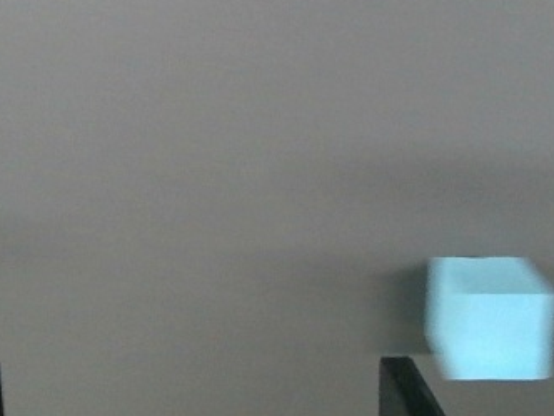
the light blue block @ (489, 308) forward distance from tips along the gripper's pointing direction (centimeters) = 23.4
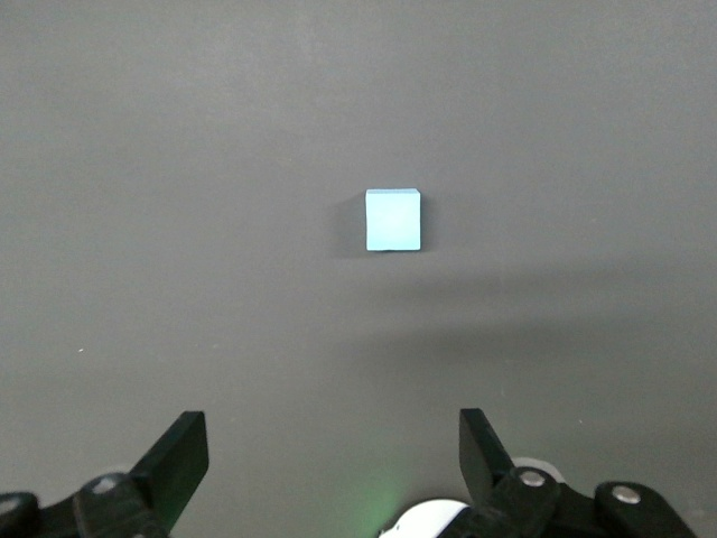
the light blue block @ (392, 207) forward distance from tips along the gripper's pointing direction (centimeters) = 30.8
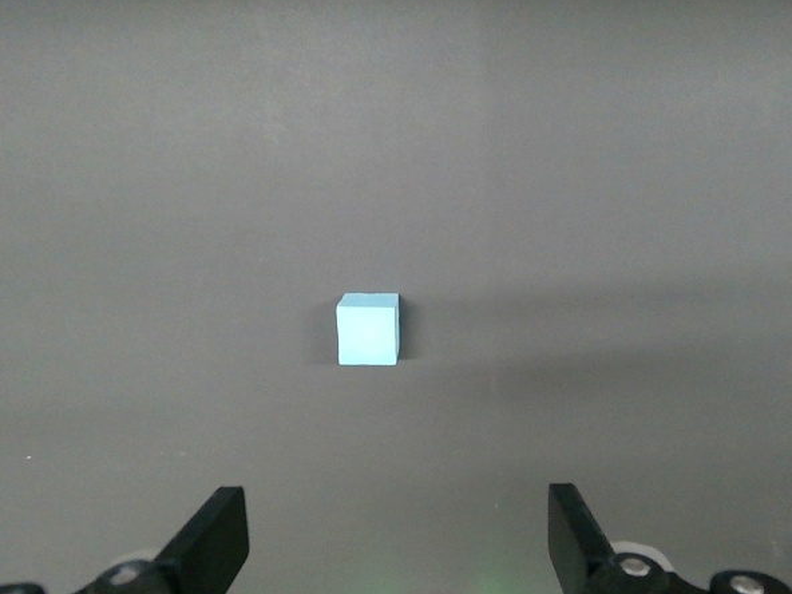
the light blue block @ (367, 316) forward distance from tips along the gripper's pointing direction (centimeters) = 35.6
